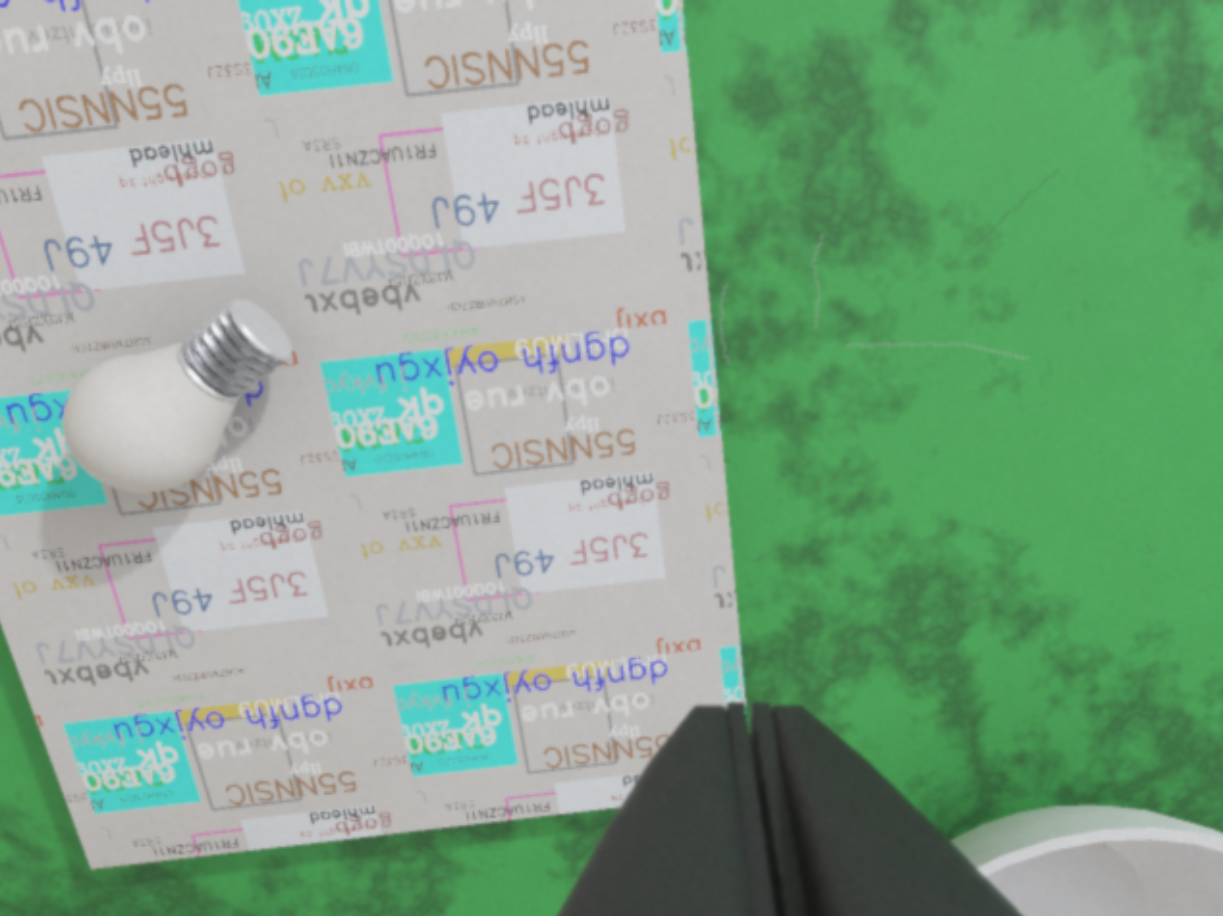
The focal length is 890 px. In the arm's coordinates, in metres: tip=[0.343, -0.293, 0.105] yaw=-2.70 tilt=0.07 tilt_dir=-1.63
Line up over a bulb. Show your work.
Bulb: pixel (170, 402)
Going straight down, the gripper lands at: (690, 483)
Error right in the image ≈ -0.094 m
Error up in the image ≈ 0.023 m
Image right, in the arm's axes = (cos(yaw), sin(yaw)) = (cos(-2.70), sin(-2.70)) = (-0.904, -0.427)
Image up, in the arm's axes = (-sin(yaw), cos(yaw)) = (0.427, -0.904)
Move = error right × image right + error up × image up = -0.094 × (-0.904, -0.427) + 0.023 × (0.427, -0.904) = (0.095, 0.019) m
New position = tip + move = (0.343, -0.293) + (0.095, 0.019) = (0.438, -0.274) m
Length of the move = √(0.095² + 0.019²) = 0.097 m
Lined up before the move (within 0.02 m)? 0.097 ≥ 0.02, so no
